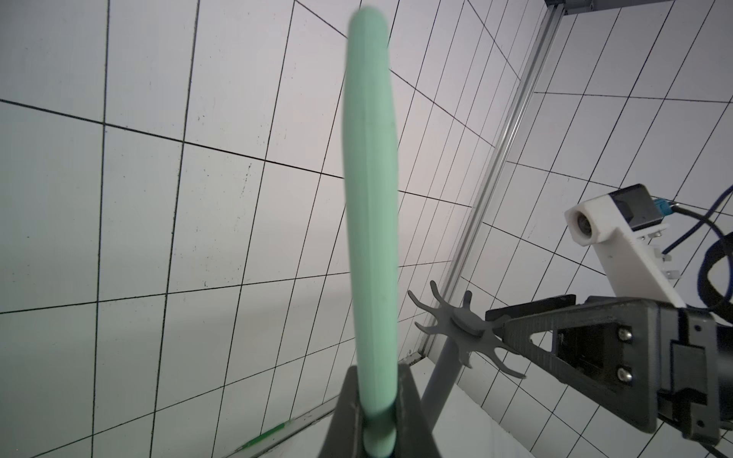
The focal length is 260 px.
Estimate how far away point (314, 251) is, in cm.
41.9
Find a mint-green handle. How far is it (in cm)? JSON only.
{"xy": [370, 131], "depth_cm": 4.8}
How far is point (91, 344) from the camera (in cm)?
27.0
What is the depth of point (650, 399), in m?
0.145
